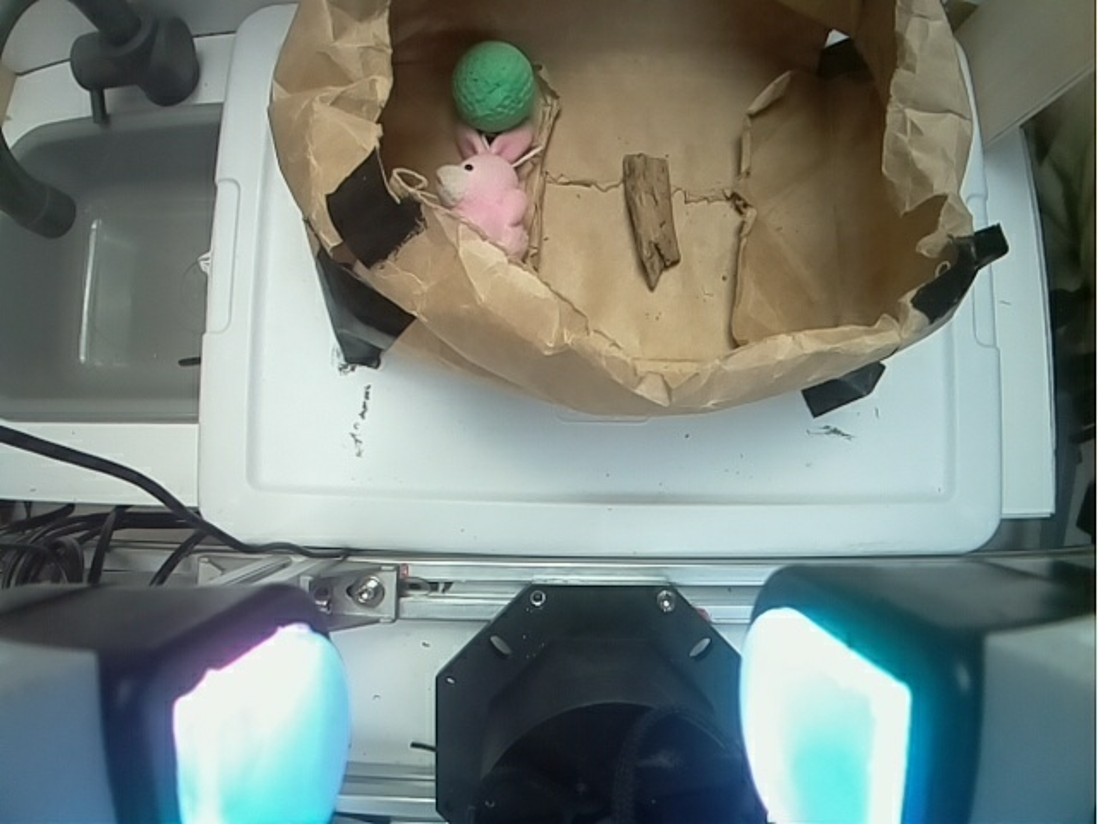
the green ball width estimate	3.9 centimetres
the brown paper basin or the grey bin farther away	the grey bin
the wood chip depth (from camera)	27.2 centimetres
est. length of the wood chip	6.2 centimetres
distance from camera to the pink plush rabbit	25.0 centimetres
